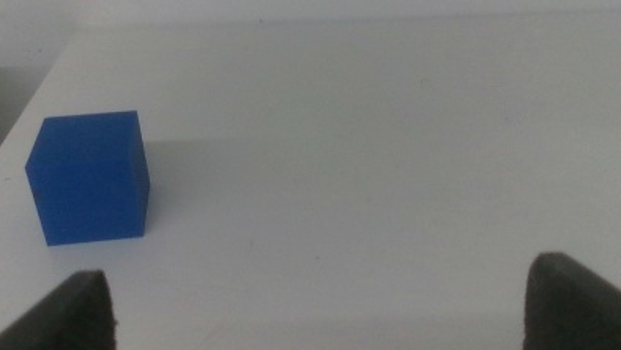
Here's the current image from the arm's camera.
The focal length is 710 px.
Question: Hey, which is nearer the camera, pixel (572,2) or pixel (527,202)?
Answer: It looks like pixel (527,202) is nearer.

Question: Is pixel (568,183) set back farther from the camera than pixel (479,46)? Reply YES or NO.
Answer: NO

Question: What's the distance between the dark-blue matte cube seen at (89,177) and pixel (286,29)? In inches, please. Round it.
Answer: Roughly 12 in.

Question: Which one's nearer, the dark-blue matte cube seen at (89,177) or pixel (416,130)?
Answer: The dark-blue matte cube seen at (89,177) is nearer.

Question: How much distance separates the camera from pixel (57,347)? In inches, please. Round it.
Answer: It's roughly 4 in from the lens.

Question: Distance of pixel (568,183) relative to pixel (572,2)? In inches, please. Round it.
Answer: Somewhere around 10 in.

Question: What distance separates pixel (286,29) from the camera? In inches, please. Round it.
Answer: Close to 24 in.

